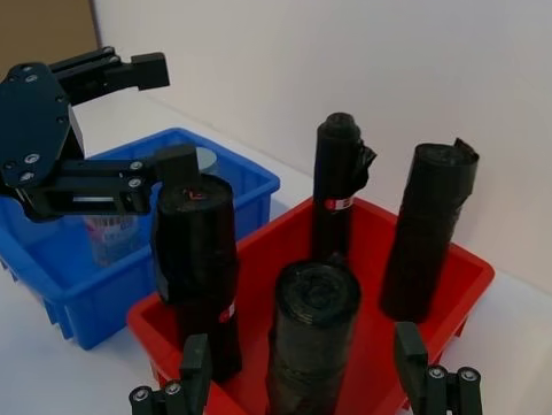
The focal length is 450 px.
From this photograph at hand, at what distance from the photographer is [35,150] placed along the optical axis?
7.48 inches

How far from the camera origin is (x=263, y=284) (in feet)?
1.363

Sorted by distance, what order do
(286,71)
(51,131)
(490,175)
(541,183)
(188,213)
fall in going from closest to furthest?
1. (51,131)
2. (188,213)
3. (541,183)
4. (490,175)
5. (286,71)

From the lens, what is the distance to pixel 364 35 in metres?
0.462

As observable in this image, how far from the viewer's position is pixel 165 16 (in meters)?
0.671

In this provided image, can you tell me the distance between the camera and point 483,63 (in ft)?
1.286

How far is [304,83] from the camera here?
1.782 feet

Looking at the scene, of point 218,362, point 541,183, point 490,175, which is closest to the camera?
point 218,362

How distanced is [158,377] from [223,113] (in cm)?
43.3

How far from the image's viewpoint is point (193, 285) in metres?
0.283

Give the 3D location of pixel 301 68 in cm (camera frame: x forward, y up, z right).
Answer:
(53.8, 16.7, 3.1)

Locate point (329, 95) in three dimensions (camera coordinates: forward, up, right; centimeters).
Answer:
(52.6, 13.1, 6.4)

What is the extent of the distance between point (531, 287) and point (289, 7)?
15.76 inches

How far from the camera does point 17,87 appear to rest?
0.706ft

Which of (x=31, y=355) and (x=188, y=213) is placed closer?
(x=188, y=213)

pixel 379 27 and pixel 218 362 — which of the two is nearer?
pixel 218 362

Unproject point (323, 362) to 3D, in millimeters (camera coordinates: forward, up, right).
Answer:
(203, -69, 21)

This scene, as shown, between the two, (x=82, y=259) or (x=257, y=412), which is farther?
(x=82, y=259)

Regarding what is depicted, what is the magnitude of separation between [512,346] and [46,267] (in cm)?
44.5

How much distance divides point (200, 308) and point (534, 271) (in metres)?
0.341

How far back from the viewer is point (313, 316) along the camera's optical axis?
19.6 cm

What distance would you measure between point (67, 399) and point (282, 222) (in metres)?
0.216

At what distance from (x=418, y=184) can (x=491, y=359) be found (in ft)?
0.568
